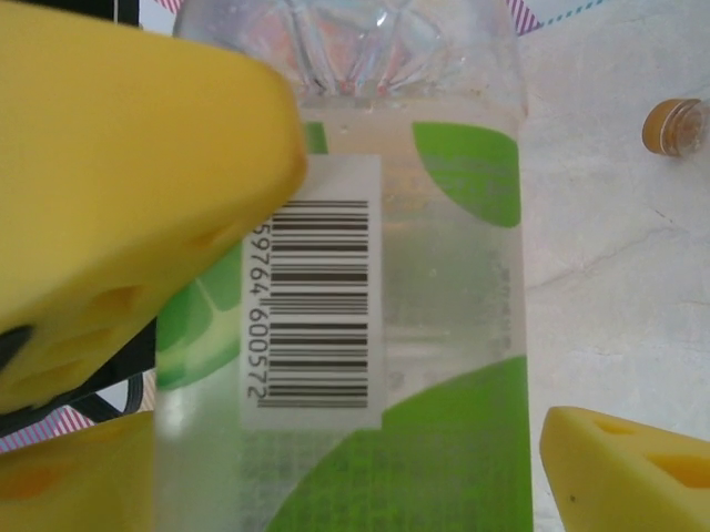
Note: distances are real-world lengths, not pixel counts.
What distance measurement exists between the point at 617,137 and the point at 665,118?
0.07 meters

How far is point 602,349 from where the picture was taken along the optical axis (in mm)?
320

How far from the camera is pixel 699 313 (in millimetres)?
282

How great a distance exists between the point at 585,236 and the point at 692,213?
0.08 m

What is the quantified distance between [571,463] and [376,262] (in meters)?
0.06

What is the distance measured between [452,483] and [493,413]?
0.46 inches

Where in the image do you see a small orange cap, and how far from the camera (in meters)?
[675,125], 0.311 meters

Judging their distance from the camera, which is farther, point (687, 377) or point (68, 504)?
point (687, 377)

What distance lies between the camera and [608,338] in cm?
32.0

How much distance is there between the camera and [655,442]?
72 mm

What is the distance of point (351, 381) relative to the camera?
0.06 metres

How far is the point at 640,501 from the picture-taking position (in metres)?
0.06

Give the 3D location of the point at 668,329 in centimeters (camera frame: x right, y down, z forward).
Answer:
(21.5, 4.2, 29.2)

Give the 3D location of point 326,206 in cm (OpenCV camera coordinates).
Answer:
(-0.3, -0.9, 6.2)

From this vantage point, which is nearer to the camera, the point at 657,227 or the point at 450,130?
the point at 450,130

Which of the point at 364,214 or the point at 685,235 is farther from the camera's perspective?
the point at 685,235

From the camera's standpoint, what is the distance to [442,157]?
0.210 feet

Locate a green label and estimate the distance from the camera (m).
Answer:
[466, 443], 0.062 m

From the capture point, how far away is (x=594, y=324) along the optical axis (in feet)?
1.09
